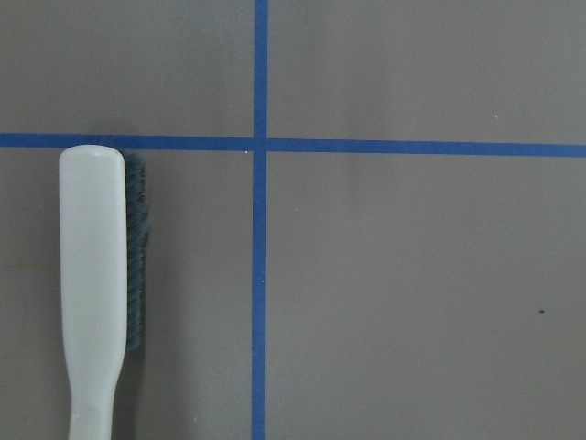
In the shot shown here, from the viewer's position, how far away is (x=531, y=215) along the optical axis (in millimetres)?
338

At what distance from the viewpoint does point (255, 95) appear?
0.313 meters

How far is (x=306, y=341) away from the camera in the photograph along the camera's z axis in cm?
32.4

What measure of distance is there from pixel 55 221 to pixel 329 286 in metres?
0.205

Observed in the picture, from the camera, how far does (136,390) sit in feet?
1.029

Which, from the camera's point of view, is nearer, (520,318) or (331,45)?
(331,45)

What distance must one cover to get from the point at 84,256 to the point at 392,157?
22.4cm

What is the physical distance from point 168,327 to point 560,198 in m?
0.324

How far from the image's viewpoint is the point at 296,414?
1.068 feet

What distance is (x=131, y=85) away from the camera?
30.4cm

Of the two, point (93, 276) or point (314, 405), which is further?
point (314, 405)

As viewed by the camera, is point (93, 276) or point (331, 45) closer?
point (93, 276)

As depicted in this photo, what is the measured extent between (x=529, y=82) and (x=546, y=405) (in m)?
0.261

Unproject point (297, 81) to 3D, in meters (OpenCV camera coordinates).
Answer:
(0.002, -0.102, 0.315)

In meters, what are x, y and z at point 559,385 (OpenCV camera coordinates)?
(0.218, 0.137, 0.346)

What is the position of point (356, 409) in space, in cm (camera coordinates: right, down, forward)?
(4.9, 14.9, 33.0)

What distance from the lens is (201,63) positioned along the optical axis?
30.8 centimetres

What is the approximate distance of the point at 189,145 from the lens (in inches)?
12.19

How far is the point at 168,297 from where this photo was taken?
31.3 centimetres

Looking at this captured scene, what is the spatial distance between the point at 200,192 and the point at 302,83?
0.111m

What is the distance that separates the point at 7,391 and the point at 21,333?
0.044 metres

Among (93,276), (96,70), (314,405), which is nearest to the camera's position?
(93,276)

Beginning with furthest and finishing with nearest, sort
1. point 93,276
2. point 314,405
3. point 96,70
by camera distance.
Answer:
point 314,405 → point 96,70 → point 93,276
